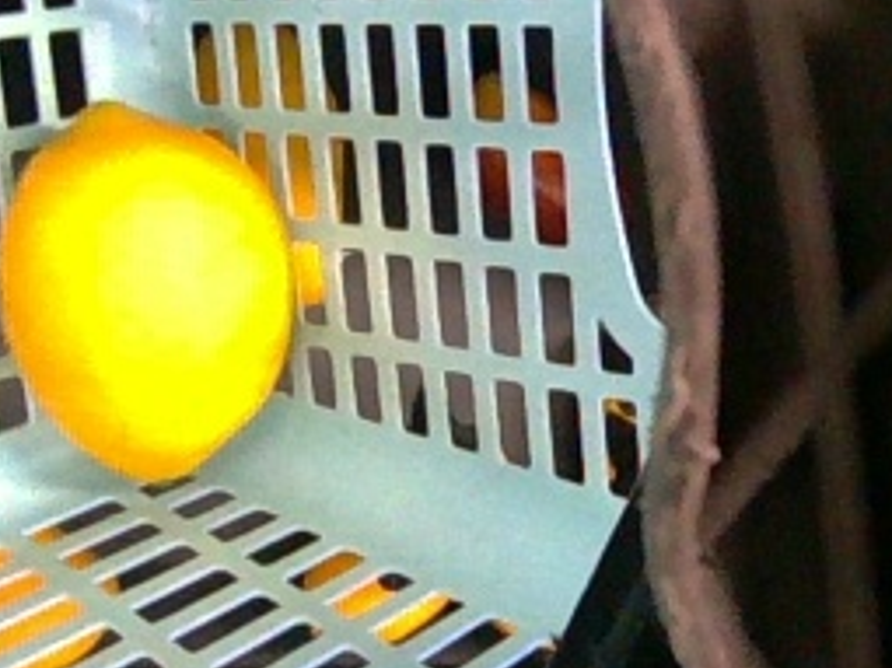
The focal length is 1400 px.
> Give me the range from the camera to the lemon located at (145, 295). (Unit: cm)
It's roughly 30.1 cm from the lens.
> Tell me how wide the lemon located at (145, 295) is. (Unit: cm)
7.7 cm, roughly.
